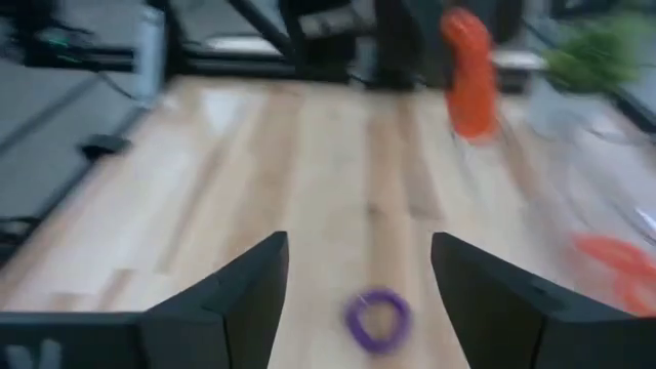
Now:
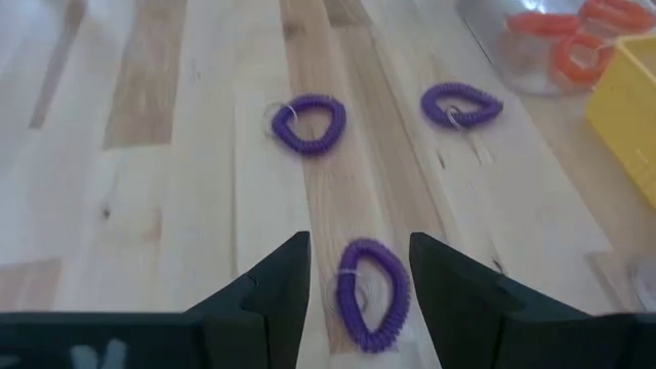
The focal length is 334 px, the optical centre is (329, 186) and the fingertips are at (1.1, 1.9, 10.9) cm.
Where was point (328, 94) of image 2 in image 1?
[398, 292]
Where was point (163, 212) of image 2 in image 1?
out of view
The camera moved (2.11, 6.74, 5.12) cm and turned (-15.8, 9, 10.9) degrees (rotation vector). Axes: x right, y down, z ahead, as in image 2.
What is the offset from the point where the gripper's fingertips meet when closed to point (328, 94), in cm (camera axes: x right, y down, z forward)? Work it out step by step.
Same point in image 1: (398, 292)
Lens distortion: small
With the camera's turn undone = (398, 292) rotated by (15.8, -9, -10.9) degrees = (352, 187)
Parallax in y = 187 − 94 = 93 px
Pixels from centre = 187 − 186 = 1 px
Depth = (focal length × move down − pixels from centre × move ahead) / parallax = (334 × 6.74 − 1 × 5.12) / 93 = (2251.16 − 5.12) / 93 = 2246.04 / 93 = 24.2 cm
Right of the camera = (x − centre x) × depth / focal length = (328 − 329) × 24.2 / 334 = -0.1 cm
Down from the camera = (y − centre y) × depth / focal length = (94 − 186) × 24.2 / 334 = -6.7 cm
Offset = (right, down, depth) − fingertips = (-0.1, -6.7, 24.2) − (1.1, 1.9, 10.9) = (-1.2, -8.6, 13.3) cm
Between the fingers? no
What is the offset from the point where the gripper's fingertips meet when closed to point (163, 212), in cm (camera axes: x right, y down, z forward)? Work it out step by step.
Same point in image 1: out of view, so can't triangulate
Depth ≈ 19.6 cm
Right of the camera = (x − centre x) × depth / focal length = (163 − 329) × 19.6 / 334 = -9.7 cm
Down from the camera = (y − centre y) × depth / focal length = (212 − 186) × 19.6 / 334 = 1.5 cm
Offset = (right, down, depth) − fingertips = (-9.7, 1.5, 19.6) − (1.1, 1.9, 10.9) = (-10.8, -0.4, 8.7) cm
Between the fingers? no
